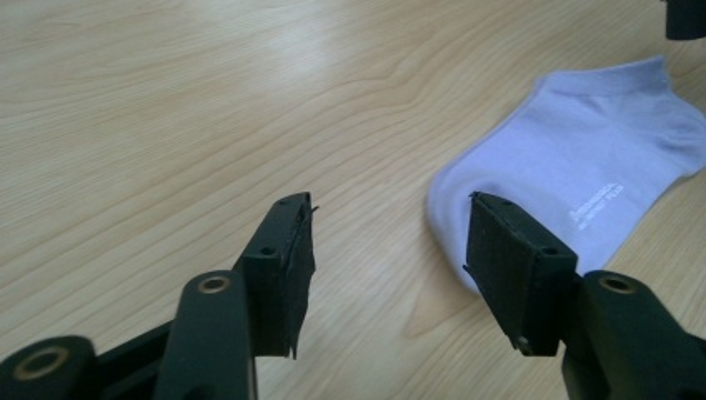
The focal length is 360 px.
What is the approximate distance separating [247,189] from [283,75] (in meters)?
0.086

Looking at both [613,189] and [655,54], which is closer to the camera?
[613,189]

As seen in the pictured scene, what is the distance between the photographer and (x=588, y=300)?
0.211 ft

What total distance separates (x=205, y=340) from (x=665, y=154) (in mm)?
260

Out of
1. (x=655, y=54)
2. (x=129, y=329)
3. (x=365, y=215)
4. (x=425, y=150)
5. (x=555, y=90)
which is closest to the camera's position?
(x=129, y=329)

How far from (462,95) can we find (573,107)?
68 mm

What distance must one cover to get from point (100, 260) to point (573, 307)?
6.95 inches

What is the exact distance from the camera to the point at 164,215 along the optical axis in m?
0.170

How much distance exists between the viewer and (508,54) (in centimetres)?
25.5

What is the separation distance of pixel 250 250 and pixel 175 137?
0.148 meters

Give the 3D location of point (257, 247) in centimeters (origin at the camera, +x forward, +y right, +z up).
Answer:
(7.6, -2.0, -1.0)

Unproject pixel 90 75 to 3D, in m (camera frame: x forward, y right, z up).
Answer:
(0.216, -0.158, 0.075)

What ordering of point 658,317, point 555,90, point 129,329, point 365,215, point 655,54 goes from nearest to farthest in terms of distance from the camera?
point 658,317, point 129,329, point 365,215, point 555,90, point 655,54

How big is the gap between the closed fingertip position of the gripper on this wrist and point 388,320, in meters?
0.058

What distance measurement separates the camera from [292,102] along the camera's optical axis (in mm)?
215

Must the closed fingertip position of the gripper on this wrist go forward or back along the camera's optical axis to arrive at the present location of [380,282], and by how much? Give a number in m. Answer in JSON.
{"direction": "forward", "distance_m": 0.047}

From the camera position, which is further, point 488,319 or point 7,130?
point 7,130

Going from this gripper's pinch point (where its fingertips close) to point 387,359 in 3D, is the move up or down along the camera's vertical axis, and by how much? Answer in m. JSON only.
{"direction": "down", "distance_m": 0.056}

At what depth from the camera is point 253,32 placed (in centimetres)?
24.9

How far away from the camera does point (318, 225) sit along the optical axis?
0.568ft

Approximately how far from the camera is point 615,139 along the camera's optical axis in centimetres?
21.3

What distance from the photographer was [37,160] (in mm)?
182

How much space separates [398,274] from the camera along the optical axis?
0.163 metres

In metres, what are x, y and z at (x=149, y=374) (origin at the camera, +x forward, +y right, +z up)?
(0.062, -0.035, -0.030)

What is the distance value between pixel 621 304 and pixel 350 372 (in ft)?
0.343

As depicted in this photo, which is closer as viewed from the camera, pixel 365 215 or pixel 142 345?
pixel 142 345

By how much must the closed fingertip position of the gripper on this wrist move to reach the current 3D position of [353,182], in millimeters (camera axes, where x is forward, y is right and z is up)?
(75, -9, 17)
